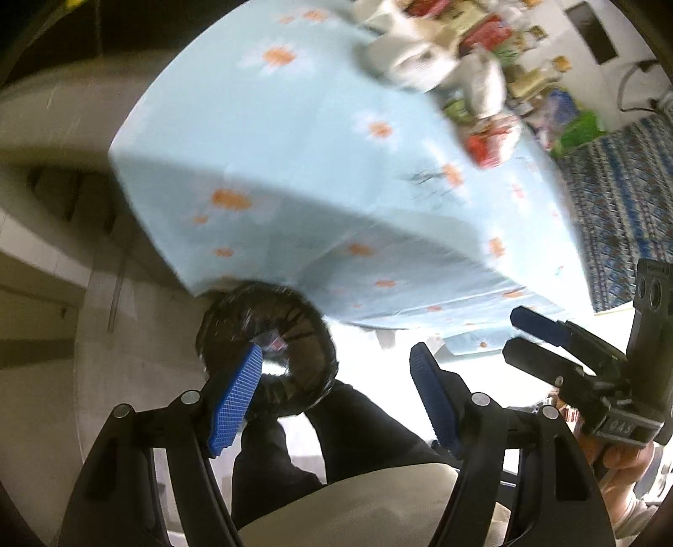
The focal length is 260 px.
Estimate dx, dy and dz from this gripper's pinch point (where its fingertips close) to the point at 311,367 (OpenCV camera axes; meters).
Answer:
(-0.052, 0.136, 0.359)

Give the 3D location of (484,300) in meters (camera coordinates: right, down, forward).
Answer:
(0.190, 0.025, 0.297)

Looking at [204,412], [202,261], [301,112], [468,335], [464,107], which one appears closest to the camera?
[204,412]

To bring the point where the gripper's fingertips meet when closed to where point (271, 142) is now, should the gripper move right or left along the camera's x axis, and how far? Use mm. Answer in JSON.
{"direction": "left", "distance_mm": 37}

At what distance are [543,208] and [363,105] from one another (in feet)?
1.11

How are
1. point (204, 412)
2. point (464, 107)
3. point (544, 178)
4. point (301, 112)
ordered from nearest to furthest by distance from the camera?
1. point (204, 412)
2. point (301, 112)
3. point (464, 107)
4. point (544, 178)

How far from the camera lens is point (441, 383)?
0.270 feet

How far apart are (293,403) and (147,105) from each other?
1.605 ft

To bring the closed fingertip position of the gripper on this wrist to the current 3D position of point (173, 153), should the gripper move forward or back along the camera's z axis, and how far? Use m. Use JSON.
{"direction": "back", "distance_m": 0.028}

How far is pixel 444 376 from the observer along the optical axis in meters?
0.09

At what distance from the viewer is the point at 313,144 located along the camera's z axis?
139 millimetres

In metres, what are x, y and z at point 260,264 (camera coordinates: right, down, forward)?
(-0.093, -0.020, 0.300)

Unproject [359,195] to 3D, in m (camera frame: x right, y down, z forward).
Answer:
(0.012, -0.050, 0.146)

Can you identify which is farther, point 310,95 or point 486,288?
point 486,288

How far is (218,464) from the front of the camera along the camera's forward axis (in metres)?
0.64

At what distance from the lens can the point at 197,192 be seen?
13.3 centimetres

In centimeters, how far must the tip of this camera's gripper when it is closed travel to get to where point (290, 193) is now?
8.5

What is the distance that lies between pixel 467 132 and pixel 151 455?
0.33m

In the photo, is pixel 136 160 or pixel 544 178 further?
pixel 544 178

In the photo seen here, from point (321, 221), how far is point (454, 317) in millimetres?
364

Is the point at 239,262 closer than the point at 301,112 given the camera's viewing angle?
No

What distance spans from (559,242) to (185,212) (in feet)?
1.70

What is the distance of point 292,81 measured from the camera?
141 millimetres

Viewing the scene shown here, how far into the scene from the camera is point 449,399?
0.07 m

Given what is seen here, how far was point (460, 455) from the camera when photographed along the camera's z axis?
0.199 feet

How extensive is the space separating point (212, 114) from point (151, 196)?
6.8 centimetres

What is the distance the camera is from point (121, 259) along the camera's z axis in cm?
71.6
